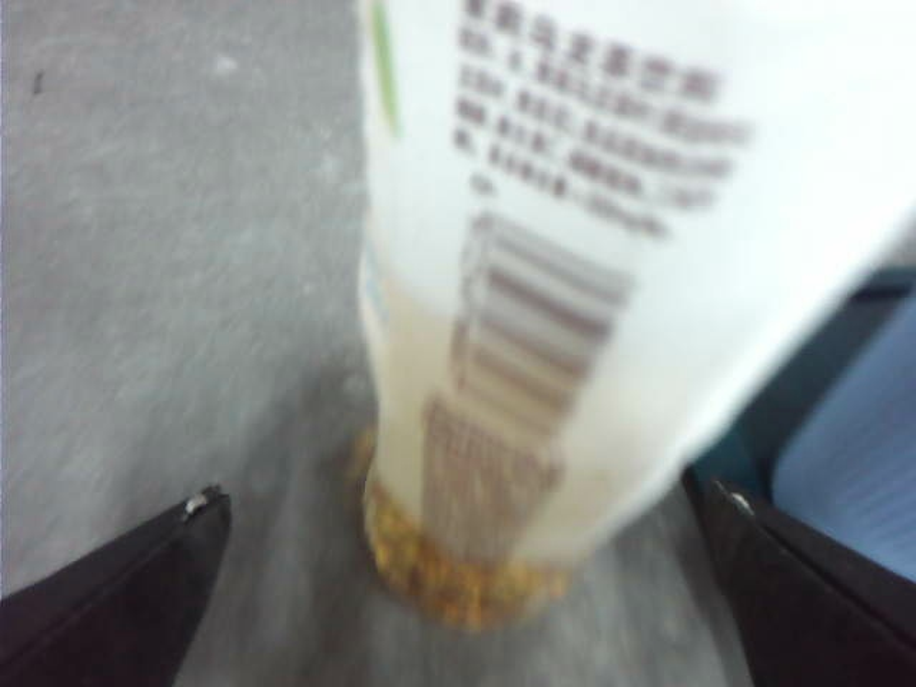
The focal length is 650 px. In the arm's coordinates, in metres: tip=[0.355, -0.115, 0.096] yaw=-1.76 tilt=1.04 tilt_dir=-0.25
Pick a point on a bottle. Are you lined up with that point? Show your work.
Bottle: pixel (560, 286)
Where the gripper would land if lowered straight down: (473, 500)
Gap right in the picture: about 0.004 m
Gap up in the picture: about -0.004 m
Picture right, in the arm's axes = (cos(yaw), sin(yaw)) = (cos(-1.76), sin(-1.76)) = (-0.188, -0.982)
Picture up, in the arm's axes = (-sin(yaw), cos(yaw)) = (0.982, -0.188)
Move = gap right * picture right + gap up * picture up = 0.004 * (-0.188, -0.982) + (-0.004) * (0.982, -0.188) = (-0.005, -0.003) m
Target = tip + move = (0.355, -0.115) + (-0.005, -0.003) = (0.350, -0.118) m
Distance to move = sqrt((-0.005)^2 + (-0.003)^2) = 0.006 m
Lined up (within 0.02 m)? 0.006 < 0.02, so yes
